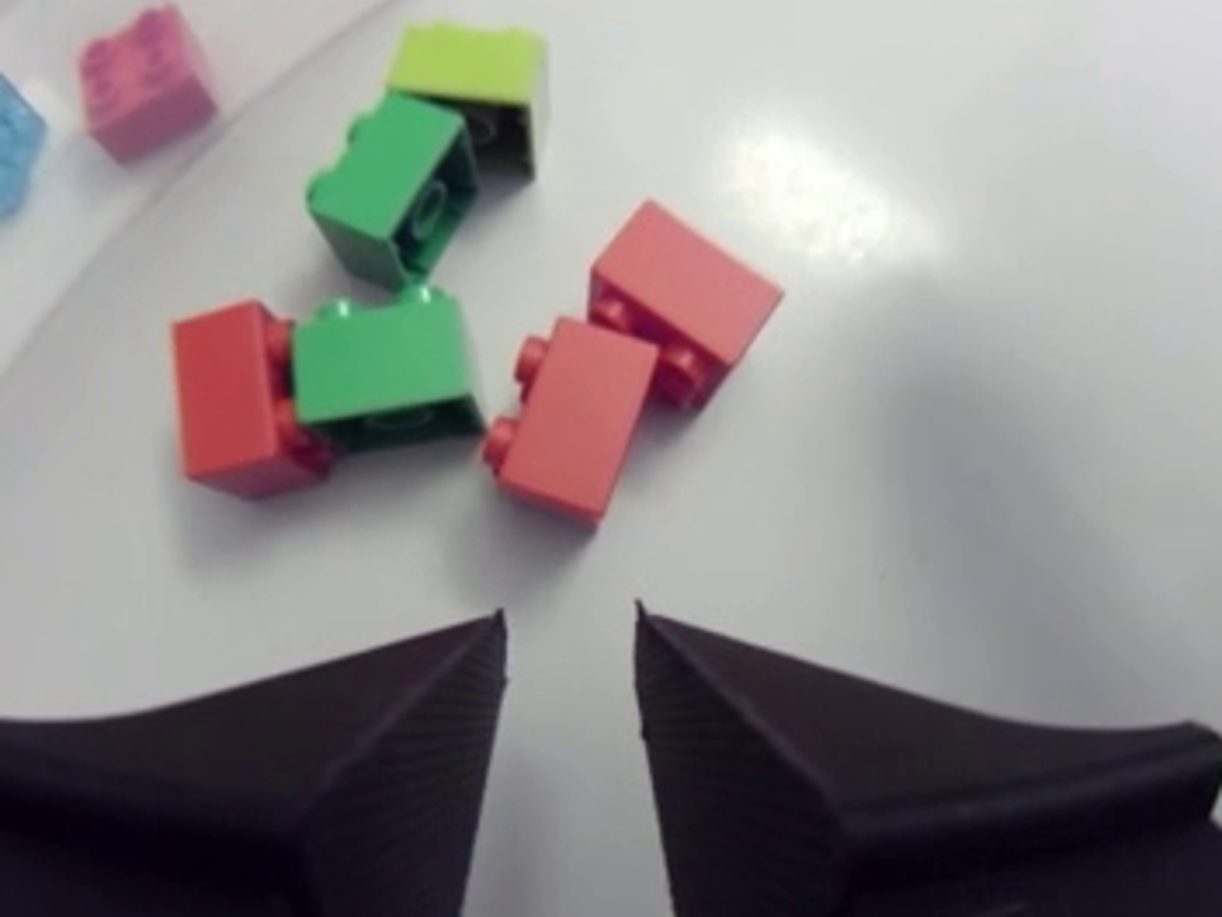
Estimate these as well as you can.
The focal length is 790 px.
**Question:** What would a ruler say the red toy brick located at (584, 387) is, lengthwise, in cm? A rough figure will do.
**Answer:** 3 cm.

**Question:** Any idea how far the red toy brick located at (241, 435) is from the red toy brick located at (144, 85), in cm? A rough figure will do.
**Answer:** 10 cm.

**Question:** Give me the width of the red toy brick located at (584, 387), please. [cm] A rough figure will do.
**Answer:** 2 cm.

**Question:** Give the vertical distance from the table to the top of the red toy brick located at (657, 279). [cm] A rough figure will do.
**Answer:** 3 cm.

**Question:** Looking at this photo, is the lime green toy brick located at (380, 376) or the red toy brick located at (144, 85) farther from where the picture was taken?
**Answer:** The red toy brick.

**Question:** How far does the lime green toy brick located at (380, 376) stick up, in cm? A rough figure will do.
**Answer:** 3 cm.

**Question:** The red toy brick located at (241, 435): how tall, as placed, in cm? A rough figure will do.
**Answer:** 3 cm.

